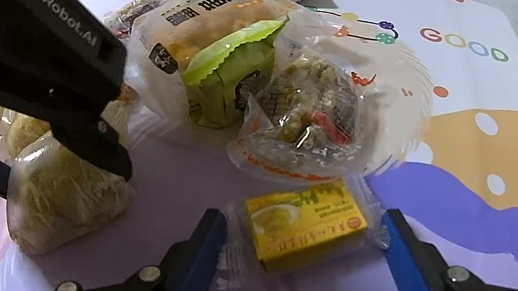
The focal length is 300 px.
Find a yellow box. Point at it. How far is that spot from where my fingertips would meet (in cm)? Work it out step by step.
Where the fingertips would meet: at (306, 218), depth ≈ 12.9 cm
Yellow box: at (294, 228), depth ≈ 10.6 cm
Forward = object depth − fingertip depth = 10.6 − 12.9 = -2.3 cm
Right of the fingertips ≈ -0.4 cm
Down from the fingertips ≈ -0.3 cm
Straight-line distance = √(forward² + right² + down²) = √((-2.3)² + (-0.4)² + (-0.3)²) = 2.4 cm
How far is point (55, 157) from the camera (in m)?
0.11
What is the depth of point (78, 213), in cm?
11.4
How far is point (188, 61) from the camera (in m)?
0.14
